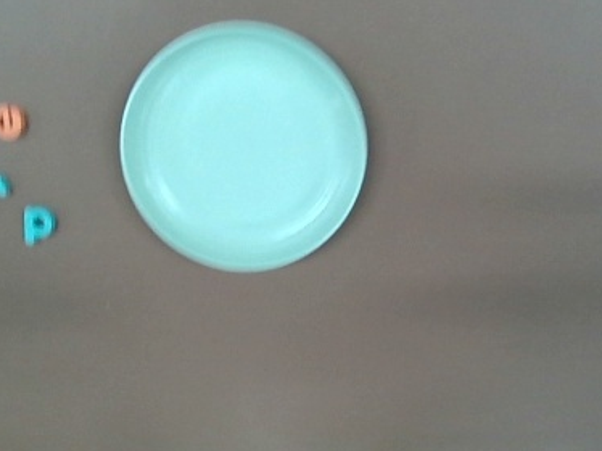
* **the green plate at <243, 134> physical width:** 19.8 centimetres
